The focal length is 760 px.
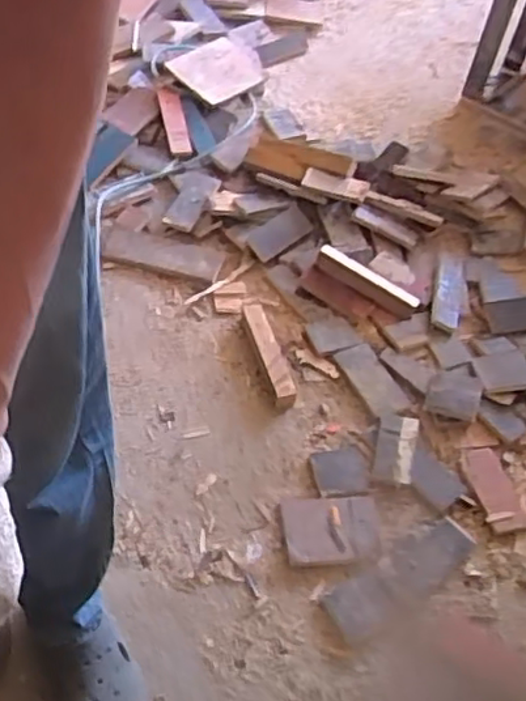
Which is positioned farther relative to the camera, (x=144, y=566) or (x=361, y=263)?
(x=361, y=263)

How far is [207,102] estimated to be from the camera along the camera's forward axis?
1.894 metres

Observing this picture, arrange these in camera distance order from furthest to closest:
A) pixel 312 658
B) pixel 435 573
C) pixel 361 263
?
1. pixel 361 263
2. pixel 435 573
3. pixel 312 658

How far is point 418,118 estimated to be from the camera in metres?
1.962

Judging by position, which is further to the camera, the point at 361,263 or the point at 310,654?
the point at 361,263

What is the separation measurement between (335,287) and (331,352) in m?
0.150

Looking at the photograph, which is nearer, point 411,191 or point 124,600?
point 124,600

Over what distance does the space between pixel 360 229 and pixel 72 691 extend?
108.2 cm

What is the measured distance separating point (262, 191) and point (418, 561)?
0.883 m

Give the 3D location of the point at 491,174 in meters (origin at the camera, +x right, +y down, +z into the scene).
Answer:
(0.465, -0.354, 1.730)

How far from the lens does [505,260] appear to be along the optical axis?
166.6cm

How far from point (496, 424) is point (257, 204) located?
0.680 meters

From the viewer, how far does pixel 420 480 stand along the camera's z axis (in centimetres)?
126.6

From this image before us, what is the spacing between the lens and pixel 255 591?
44.33 inches

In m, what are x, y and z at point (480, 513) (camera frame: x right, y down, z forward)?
(0.342, 0.266, 1.242)

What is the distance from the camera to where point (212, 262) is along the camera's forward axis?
1608 millimetres

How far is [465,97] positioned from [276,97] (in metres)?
0.443

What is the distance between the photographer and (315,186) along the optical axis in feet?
5.544

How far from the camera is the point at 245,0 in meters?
2.277

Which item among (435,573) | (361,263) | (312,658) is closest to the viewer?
(312,658)

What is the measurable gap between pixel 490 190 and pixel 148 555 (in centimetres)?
106.0

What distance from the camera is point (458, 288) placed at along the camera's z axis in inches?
60.62

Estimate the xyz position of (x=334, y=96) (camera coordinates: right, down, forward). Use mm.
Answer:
(165, -624, 2049)
